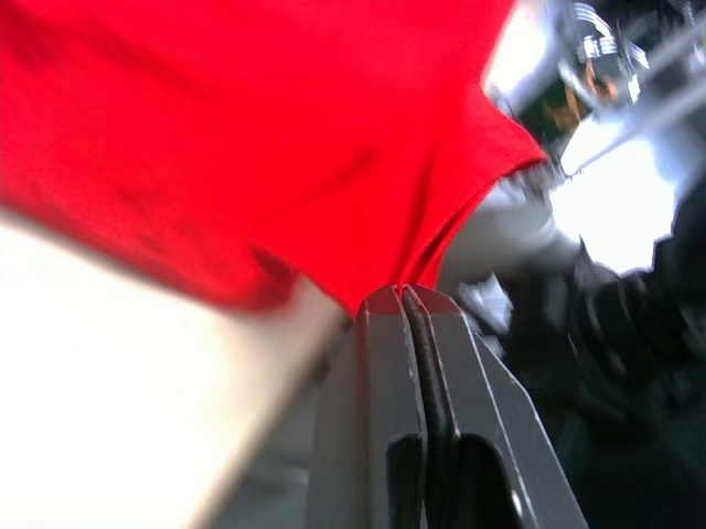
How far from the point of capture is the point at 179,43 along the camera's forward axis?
17.2 cm

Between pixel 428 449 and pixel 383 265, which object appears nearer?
pixel 428 449

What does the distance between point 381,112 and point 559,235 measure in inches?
10.71

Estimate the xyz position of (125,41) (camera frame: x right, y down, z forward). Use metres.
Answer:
(-0.087, -0.086, 0.165)

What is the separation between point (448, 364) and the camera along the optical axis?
0.07 metres

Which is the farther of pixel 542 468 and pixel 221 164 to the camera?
pixel 221 164

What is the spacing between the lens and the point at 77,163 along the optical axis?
0.15 m

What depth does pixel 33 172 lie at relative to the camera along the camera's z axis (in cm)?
14.8

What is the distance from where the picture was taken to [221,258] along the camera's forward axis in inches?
6.50

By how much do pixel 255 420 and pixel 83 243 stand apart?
0.09 m

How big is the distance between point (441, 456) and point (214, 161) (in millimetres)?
154

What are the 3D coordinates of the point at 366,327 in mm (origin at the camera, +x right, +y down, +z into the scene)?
(2, 11, 73)

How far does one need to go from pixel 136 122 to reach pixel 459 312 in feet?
0.49

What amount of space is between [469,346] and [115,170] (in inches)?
5.75

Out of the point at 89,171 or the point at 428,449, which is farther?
the point at 89,171

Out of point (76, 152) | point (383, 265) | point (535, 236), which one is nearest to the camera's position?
point (383, 265)

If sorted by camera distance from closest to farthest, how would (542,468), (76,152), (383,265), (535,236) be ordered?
1. (542,468)
2. (383,265)
3. (76,152)
4. (535,236)

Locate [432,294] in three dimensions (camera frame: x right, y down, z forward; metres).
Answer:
(0.016, 0.006, 0.084)

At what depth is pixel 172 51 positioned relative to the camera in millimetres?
170

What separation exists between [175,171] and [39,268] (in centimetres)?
5.9

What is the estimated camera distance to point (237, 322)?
175mm

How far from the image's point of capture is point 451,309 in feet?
0.26

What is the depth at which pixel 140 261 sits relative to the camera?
15.3cm
